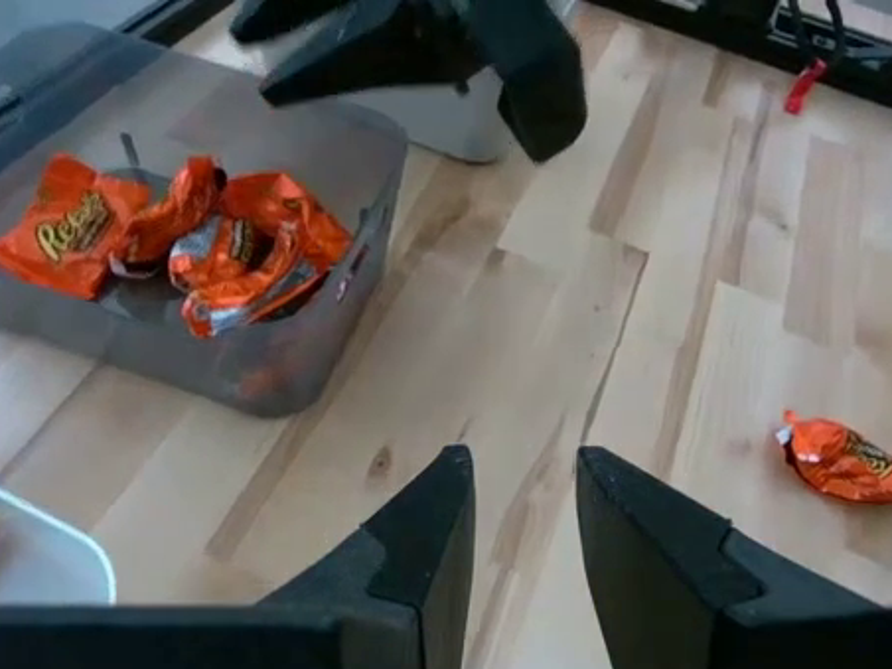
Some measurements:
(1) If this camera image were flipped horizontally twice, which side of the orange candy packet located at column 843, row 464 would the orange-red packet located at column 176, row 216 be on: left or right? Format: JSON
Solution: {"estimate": "left"}
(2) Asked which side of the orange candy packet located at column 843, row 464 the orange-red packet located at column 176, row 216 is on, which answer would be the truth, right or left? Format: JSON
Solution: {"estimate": "left"}
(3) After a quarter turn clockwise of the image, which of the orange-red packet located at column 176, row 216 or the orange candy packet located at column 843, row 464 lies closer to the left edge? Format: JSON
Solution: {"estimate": "the orange candy packet"}
